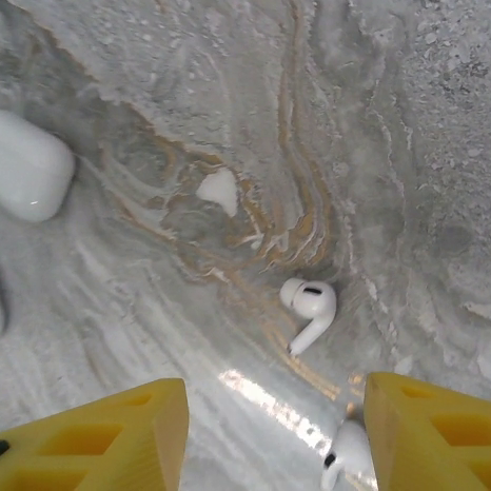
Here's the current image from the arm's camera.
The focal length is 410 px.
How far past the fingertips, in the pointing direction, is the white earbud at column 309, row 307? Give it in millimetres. About 61 millimetres
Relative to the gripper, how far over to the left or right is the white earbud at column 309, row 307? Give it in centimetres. Right: 1.4 centimetres
